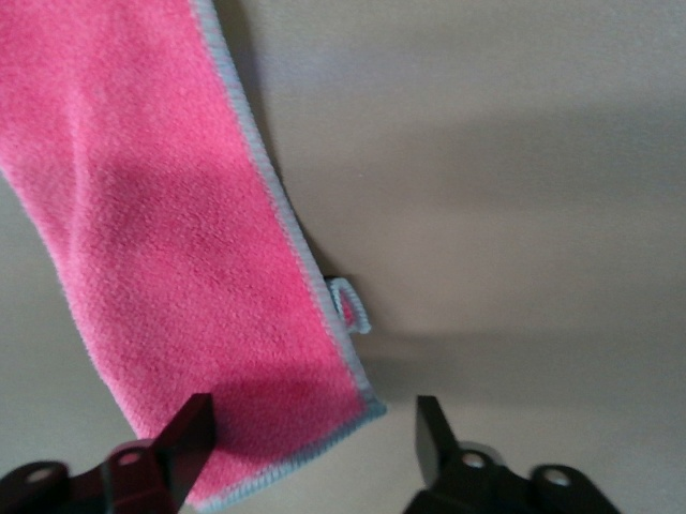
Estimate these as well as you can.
To line the gripper up with the towel at (170, 246), it should move 5.4 centimeters left and 6.5 centimeters up.
